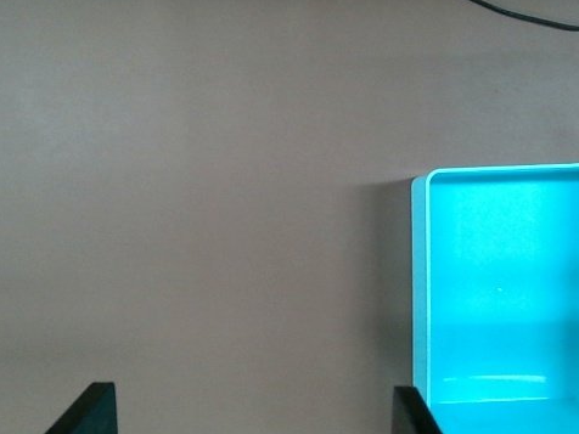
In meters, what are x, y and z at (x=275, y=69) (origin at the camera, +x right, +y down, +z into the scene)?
(-0.017, -0.180, 0.578)

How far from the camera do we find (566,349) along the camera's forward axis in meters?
0.61

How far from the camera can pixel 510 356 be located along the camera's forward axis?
61.3 centimetres

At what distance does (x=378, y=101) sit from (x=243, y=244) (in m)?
0.24

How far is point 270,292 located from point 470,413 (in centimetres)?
29.9

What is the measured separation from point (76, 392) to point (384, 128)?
53.1cm

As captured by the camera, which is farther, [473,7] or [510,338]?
[510,338]

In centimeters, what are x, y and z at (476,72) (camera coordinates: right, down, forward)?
(22.9, -17.8, 57.7)

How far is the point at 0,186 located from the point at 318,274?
41.8cm

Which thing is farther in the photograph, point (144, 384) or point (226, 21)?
point (144, 384)

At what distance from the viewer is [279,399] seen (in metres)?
0.62

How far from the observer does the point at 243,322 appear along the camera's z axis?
0.61 meters

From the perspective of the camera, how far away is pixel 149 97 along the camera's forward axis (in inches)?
22.89

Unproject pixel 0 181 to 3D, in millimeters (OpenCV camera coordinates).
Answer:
(-366, -45, 593)

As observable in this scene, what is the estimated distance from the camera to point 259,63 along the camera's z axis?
1.892 feet

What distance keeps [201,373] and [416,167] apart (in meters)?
0.39

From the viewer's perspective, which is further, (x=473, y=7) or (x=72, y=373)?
(x=72, y=373)

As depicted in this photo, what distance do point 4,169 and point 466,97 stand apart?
0.58m

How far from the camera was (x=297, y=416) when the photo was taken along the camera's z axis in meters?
0.62

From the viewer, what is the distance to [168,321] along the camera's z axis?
61.0cm

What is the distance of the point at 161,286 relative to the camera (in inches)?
23.83
